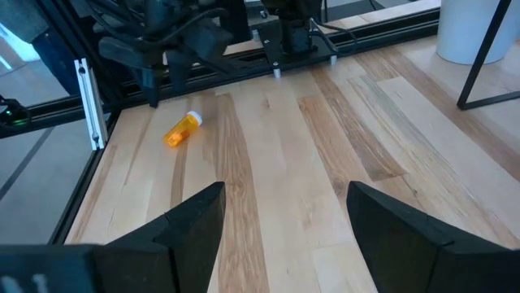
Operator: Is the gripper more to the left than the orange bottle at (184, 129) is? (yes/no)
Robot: no
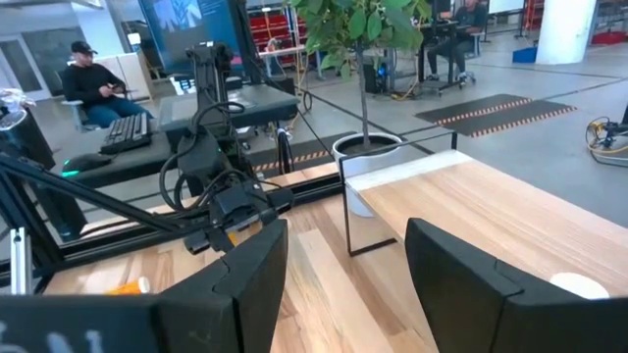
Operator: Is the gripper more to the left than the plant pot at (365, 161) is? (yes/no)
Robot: yes
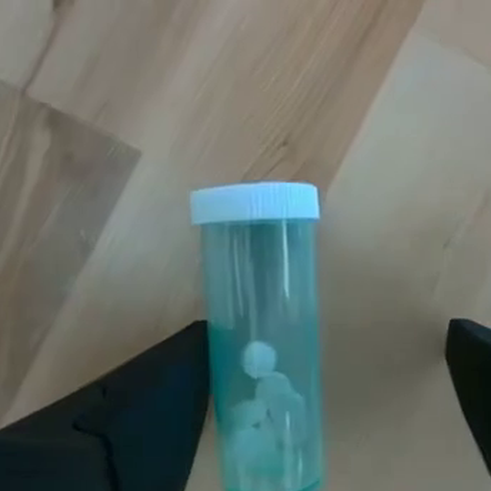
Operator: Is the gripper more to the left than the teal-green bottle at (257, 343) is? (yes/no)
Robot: no
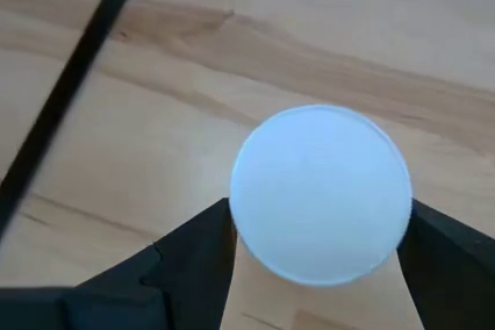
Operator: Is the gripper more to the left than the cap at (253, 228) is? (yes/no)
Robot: no
